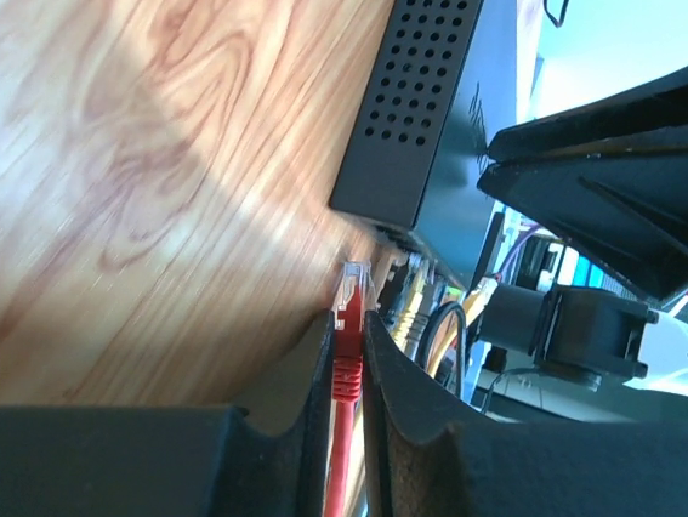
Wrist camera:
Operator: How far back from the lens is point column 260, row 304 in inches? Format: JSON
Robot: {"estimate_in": 4.4}
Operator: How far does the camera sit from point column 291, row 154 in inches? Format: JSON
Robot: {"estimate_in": 4.2}
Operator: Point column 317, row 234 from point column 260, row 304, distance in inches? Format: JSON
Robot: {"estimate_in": 1.1}
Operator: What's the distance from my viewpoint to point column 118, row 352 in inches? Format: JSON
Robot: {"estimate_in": 3.0}
